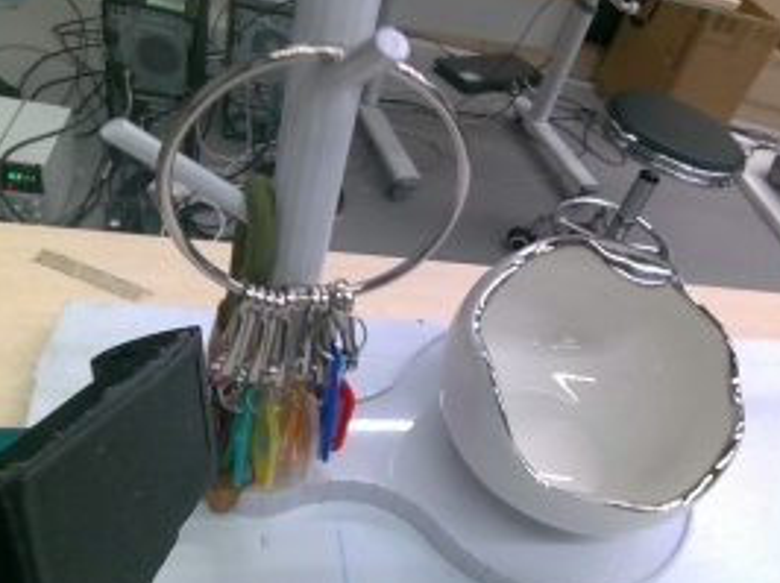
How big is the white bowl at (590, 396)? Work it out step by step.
Actual span ≈ 12.7 cm
Edges: (488, 272), (686, 504)
Apparent span = √((686 − 488)² + (504 − 272)²) = 305 px
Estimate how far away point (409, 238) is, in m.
1.539
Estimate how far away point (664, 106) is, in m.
1.378
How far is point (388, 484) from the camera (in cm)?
28.9
